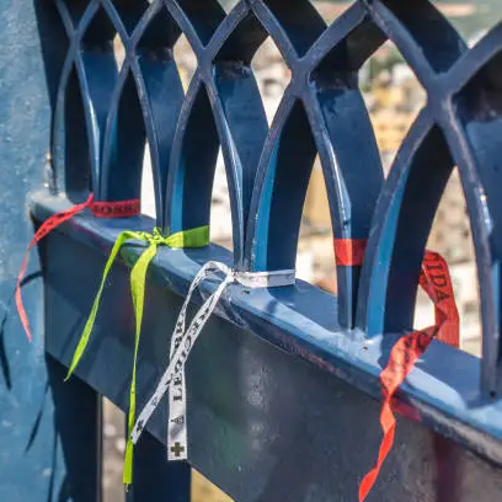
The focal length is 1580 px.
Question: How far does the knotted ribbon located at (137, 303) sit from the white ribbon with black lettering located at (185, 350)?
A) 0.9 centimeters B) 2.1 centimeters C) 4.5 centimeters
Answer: C

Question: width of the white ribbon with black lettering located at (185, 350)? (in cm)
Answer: 1.1 centimeters

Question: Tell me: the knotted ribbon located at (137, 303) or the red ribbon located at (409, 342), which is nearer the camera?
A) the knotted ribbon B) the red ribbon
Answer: B

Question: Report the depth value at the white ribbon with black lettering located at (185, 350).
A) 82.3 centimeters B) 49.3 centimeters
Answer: A

